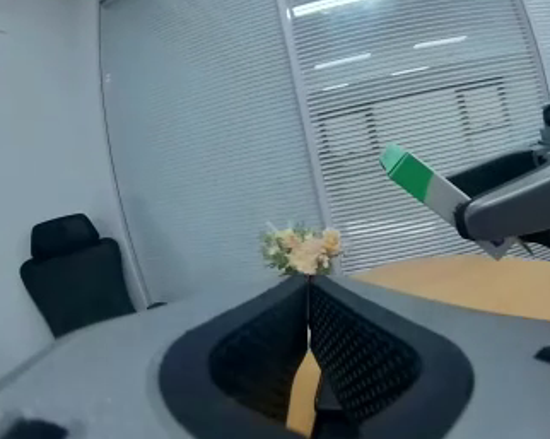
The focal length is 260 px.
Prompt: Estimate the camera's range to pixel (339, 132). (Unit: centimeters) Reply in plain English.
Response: In camera coordinates, pixel (339, 132) has a depth of 97.5 cm.

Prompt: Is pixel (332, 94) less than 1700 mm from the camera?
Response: yes

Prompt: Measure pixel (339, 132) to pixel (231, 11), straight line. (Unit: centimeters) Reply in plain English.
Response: Pixel (231, 11) lies at a distance from pixel (339, 132) of about 76.3 cm.

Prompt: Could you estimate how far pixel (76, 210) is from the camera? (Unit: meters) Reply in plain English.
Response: The camera sees pixel (76, 210) at a depth of 1.317 m.

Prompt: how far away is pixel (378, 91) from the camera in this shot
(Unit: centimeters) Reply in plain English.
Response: The camera is separated from pixel (378, 91) by 88.3 cm.

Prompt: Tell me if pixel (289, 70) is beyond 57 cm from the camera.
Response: yes

